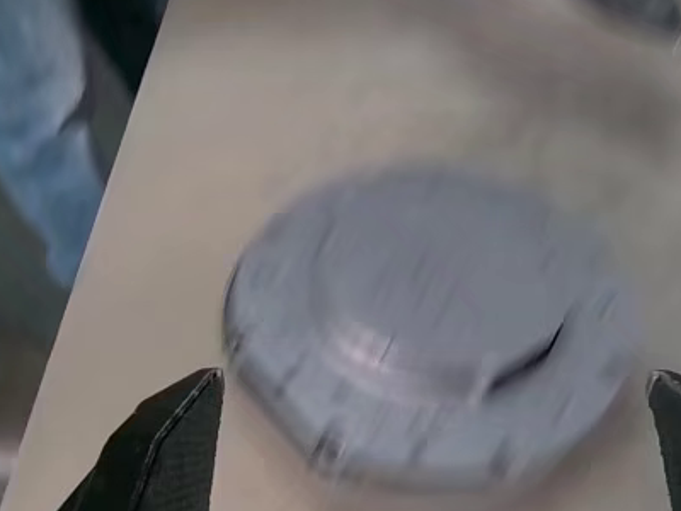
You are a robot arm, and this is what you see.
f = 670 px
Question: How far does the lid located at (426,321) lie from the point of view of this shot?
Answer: ~137 mm

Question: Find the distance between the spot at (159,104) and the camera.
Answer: ~259 mm

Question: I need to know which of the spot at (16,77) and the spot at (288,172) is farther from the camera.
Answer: the spot at (16,77)

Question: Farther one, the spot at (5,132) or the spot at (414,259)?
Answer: the spot at (5,132)

